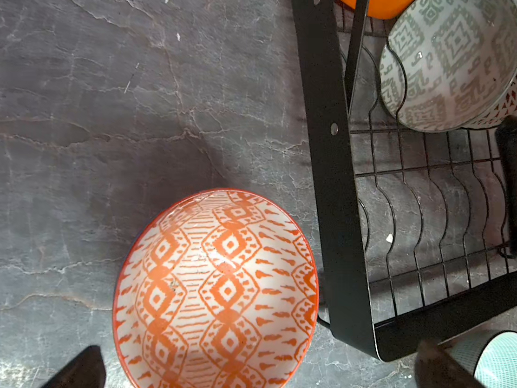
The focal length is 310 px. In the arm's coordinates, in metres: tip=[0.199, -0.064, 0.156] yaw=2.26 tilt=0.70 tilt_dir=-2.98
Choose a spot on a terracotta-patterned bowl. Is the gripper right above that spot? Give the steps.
Terracotta-patterned bowl: at (219, 305)
Where the gripper would land: (182, 287)
Gap right in the picture ≈ 0.026 m
Gap up in the picture ≈ -0.014 m
Picture right, in the arm's axes = (cos(yaw), sin(yaw)) = (cos(2.26), sin(2.26)) = (-0.636, 0.772)
Picture up, in the arm's axes = (-sin(yaw), cos(yaw)) = (-0.772, -0.636)
Move = gap right · picture right + gap up · picture up = 0.026 · (-0.636, 0.772) + (-0.014) · (-0.772, -0.636) = (-0.006, 0.029) m
Goal = tip + move = (0.199, -0.064) + (-0.006, 0.029) = (0.193, -0.035) m
Distance to move = √((-0.006)² + 0.029²) = 0.030 m
Lined up (within 0.02 m)? 0.030 ≥ 0.02, so no
